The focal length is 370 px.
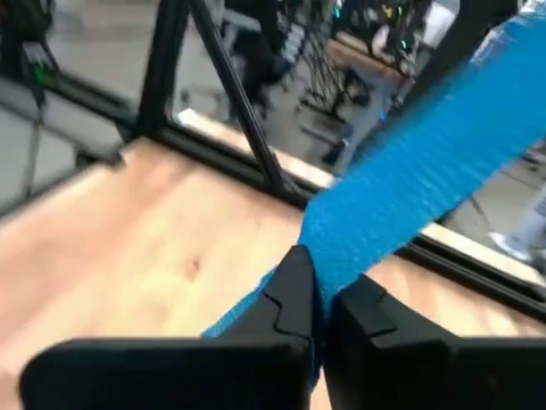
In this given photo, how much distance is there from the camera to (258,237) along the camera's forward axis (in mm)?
488

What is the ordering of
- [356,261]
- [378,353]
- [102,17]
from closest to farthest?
[378,353]
[356,261]
[102,17]

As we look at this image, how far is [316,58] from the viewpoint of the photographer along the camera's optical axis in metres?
2.000

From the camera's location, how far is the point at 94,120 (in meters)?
0.581

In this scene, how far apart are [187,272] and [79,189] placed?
17.0 cm

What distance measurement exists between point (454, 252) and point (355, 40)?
1650 mm

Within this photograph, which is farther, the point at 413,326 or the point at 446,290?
the point at 446,290

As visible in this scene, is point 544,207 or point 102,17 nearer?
point 544,207

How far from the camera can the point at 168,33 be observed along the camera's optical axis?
0.509m

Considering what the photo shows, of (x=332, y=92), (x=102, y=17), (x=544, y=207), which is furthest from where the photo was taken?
(x=102, y=17)

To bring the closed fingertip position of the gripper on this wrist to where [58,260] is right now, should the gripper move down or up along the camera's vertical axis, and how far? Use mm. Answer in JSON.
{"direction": "down", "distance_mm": 33}

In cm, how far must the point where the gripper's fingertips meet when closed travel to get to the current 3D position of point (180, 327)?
25.8

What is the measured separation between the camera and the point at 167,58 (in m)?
0.529

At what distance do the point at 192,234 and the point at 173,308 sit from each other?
0.375ft

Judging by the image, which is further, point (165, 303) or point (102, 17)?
point (102, 17)

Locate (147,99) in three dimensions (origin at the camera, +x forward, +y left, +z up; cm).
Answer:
(56.1, 19.2, 16.1)

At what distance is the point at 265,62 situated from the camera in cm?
219.8

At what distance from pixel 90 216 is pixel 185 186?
0.148 metres

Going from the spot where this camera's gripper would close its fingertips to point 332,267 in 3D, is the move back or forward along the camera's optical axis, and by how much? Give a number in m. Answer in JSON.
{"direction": "back", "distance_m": 0.022}

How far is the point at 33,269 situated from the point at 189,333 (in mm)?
149

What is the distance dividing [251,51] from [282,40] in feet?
0.709

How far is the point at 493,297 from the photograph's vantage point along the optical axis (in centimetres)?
57.9

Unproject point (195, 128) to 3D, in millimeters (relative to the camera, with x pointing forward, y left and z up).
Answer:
(650, 138, 135)

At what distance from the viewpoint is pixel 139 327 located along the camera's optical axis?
316 millimetres

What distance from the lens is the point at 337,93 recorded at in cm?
322.1

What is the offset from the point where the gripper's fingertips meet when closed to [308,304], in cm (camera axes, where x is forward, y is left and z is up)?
(-3.9, 0.3, 0.0)

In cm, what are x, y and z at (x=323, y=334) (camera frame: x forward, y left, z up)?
(8.3, -1.1, -2.9)
